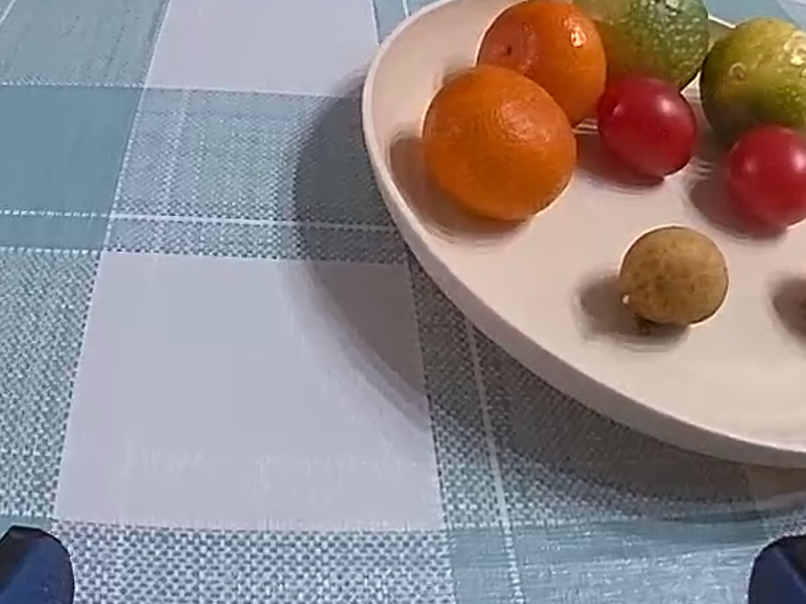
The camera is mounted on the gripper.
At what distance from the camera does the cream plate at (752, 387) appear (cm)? Maybe 21.5 cm.
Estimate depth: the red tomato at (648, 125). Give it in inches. Maybe 10.0 in.
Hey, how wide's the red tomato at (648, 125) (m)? 0.036 m
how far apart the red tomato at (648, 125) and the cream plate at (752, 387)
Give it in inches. About 3.6 in apart.
